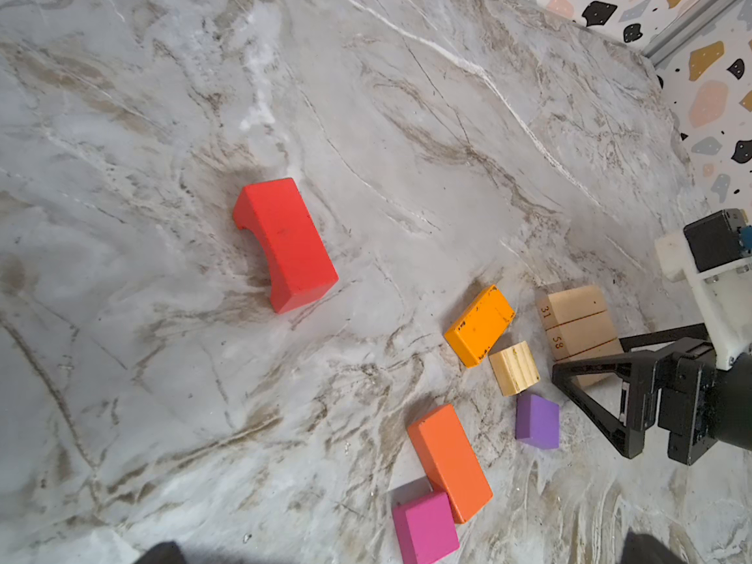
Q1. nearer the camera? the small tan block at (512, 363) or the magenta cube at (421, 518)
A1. magenta cube

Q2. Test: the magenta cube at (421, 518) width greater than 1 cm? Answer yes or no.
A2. Yes

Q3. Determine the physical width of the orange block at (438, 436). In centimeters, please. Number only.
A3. 3.2

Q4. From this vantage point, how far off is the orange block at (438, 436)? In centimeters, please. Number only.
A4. 26.7

